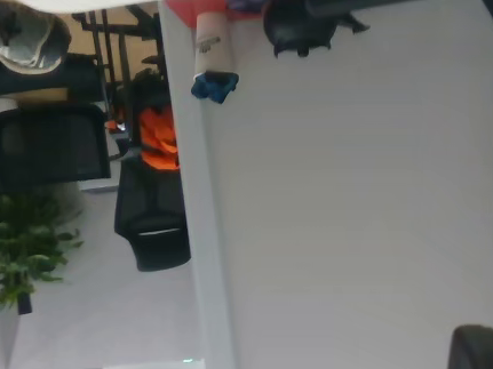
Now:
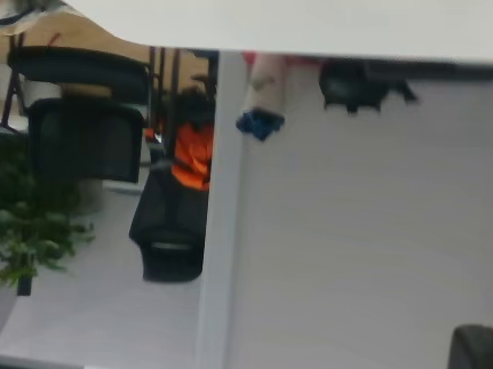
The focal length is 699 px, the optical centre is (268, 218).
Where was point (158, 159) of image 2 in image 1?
[127, 150]
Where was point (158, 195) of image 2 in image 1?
[135, 185]
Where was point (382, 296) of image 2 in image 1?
[372, 230]
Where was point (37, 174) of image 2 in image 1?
[9, 189]
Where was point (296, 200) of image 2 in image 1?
[268, 155]
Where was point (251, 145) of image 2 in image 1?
[211, 113]
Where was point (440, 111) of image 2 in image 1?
[390, 35]
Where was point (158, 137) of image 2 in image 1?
[121, 127]
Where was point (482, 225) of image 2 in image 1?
[454, 139]
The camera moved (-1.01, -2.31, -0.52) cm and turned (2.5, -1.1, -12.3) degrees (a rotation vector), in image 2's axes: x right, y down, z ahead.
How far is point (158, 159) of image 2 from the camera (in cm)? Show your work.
Match in image 1: (127, 150)
Lens distortion: small
Corrected for the turn = (127, 150) rotated by (-2.5, 1.1, 12.3) degrees = (156, 154)
Parallax in y = 154 − 159 = -5 px, too small to triangulate
Estimated depth ≈ 291.7 cm
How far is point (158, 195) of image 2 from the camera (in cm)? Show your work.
Match in image 1: (135, 185)
Lens distortion: small
Corrected for the turn = (135, 185) rotated by (-2.5, 1.1, 12.3) degrees = (156, 189)
Parallax in y = 189 − 195 = -6 px, too small to triangulate
Estimated depth ≈ 304.7 cm
